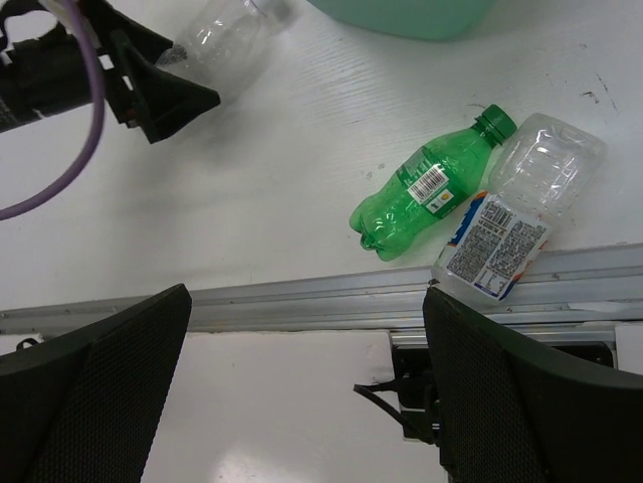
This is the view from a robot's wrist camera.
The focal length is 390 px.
### What's the end-to-end length of the green bottle located at (443, 173) in mm? A rough figure will do.
159

### Can you estimate how wide the green bottle located at (443, 173) actually is in mm? A rough figure will do.
58

### How much distance separates the camera from the green bottle located at (443, 173) in mm? A rough figure will do.
317

